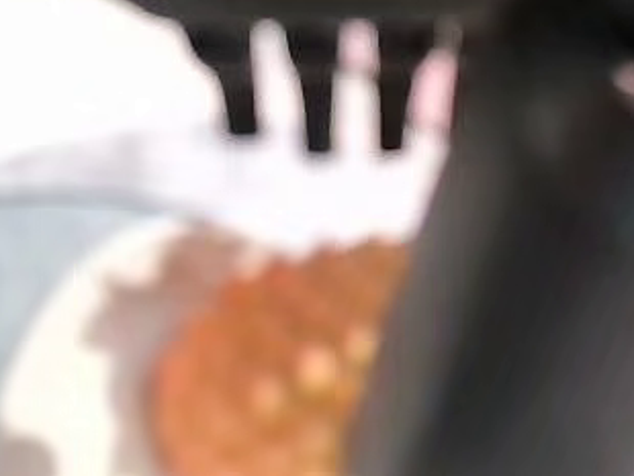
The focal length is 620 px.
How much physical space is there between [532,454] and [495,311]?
0.023m

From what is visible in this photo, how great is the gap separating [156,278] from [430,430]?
0.139 metres

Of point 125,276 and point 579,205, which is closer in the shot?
point 579,205

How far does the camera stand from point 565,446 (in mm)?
75

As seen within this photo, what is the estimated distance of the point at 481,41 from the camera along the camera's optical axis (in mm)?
63

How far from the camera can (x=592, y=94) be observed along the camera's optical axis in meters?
0.050

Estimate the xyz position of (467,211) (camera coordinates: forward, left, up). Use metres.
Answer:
(0.066, -0.016, 0.003)

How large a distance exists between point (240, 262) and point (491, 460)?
0.171 meters

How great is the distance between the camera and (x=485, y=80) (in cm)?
6.1

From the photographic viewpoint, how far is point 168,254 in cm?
21.5

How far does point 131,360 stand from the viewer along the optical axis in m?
0.188

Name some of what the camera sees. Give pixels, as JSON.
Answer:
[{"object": "pineapple", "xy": [264, 393]}]

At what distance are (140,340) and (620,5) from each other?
0.169m

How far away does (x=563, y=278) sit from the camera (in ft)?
0.199

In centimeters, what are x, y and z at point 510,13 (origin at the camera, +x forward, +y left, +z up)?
(5.8, -1.9, 2.2)

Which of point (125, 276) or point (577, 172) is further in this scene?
point (125, 276)

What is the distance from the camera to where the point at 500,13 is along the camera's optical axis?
0.060 meters
